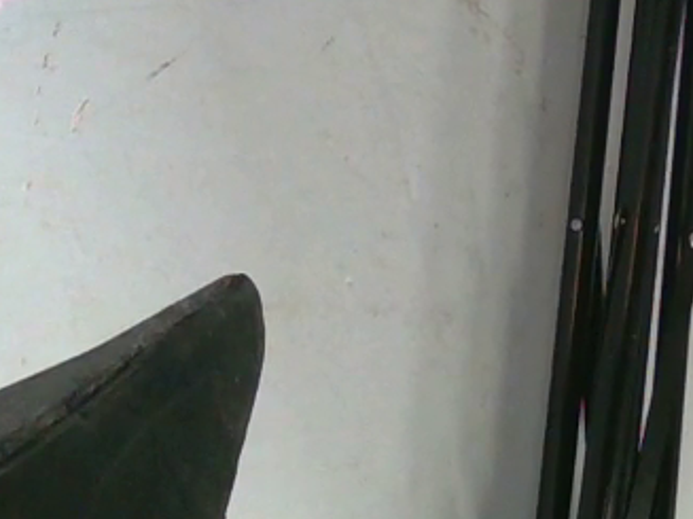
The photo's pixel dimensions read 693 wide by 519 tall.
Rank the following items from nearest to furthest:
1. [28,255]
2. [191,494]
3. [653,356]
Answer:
[191,494]
[28,255]
[653,356]

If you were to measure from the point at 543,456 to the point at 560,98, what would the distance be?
146mm

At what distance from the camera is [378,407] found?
1.114 ft

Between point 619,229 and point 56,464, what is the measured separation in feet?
0.899

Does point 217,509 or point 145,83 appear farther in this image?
point 145,83

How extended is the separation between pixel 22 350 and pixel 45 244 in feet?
0.109

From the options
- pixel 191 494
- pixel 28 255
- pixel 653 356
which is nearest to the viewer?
pixel 191 494

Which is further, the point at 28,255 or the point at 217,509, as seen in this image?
the point at 28,255

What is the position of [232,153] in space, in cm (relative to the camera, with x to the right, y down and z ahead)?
(-3.8, -3.7, 32.8)

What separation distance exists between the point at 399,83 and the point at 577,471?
16.2 cm

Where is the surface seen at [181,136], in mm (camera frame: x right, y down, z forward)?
(-54, -42, 323)

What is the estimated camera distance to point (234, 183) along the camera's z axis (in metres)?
0.328

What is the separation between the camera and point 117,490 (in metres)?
0.106

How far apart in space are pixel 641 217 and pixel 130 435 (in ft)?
0.862

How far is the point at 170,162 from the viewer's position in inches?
12.66

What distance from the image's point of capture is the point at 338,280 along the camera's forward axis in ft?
1.106

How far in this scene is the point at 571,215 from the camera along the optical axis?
1.152ft

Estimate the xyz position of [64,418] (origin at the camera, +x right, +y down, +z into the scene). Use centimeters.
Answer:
(-2.7, 1.5, 9.7)

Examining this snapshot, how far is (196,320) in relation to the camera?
129mm

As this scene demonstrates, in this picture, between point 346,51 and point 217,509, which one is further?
point 346,51

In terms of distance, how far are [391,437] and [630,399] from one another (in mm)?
89

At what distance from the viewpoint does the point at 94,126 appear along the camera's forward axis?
315mm

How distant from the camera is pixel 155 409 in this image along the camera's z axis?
0.115 metres
